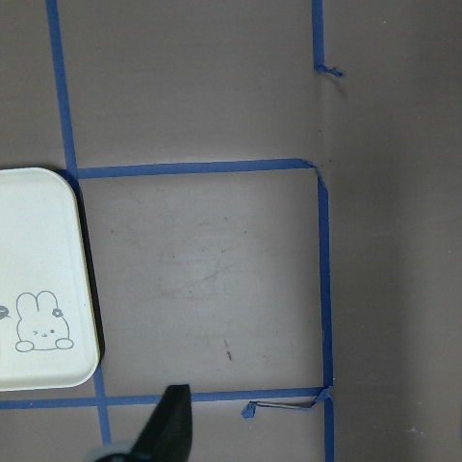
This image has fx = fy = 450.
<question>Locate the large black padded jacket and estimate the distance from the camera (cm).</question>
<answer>not found</answer>
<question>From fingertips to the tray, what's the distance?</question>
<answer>around 38.2 cm</answer>
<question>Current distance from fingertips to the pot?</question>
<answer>no pot visible</answer>
